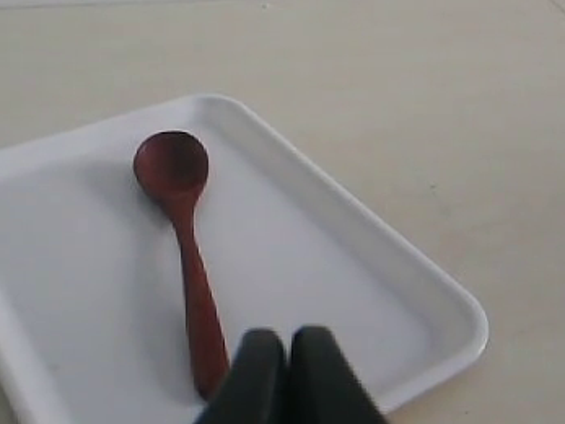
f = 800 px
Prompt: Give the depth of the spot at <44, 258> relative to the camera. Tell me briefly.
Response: The spot at <44, 258> has a depth from the camera of 40.2 cm.

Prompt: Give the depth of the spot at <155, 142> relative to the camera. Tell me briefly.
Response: The spot at <155, 142> has a depth from the camera of 45.1 cm.

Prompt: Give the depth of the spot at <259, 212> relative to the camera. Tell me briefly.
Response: The spot at <259, 212> has a depth from the camera of 43.2 cm.

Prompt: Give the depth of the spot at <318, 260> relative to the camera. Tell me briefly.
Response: The spot at <318, 260> has a depth from the camera of 40.4 cm.

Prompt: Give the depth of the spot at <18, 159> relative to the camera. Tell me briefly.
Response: The spot at <18, 159> has a depth from the camera of 46.3 cm.

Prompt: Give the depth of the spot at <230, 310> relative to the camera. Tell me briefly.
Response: The spot at <230, 310> has a depth from the camera of 37.5 cm.

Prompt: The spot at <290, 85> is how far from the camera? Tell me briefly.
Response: In this image, the depth of the spot at <290, 85> is roughly 54.4 cm.

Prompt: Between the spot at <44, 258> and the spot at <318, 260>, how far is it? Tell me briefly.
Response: The Euclidean distance from the spot at <318, 260> to the spot at <44, 258> measures 13.6 cm.

